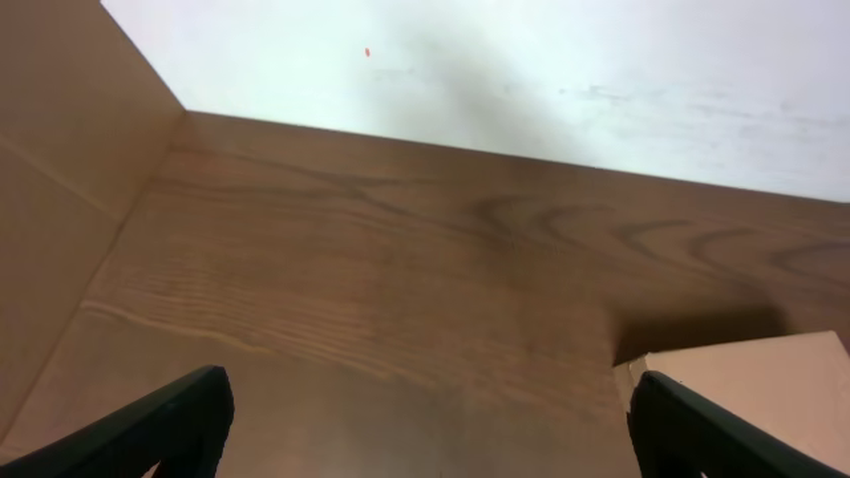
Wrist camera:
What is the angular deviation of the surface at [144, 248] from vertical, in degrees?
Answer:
90°
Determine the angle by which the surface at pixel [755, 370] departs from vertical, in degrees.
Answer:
89°
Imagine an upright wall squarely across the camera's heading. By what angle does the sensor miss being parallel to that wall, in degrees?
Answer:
65°
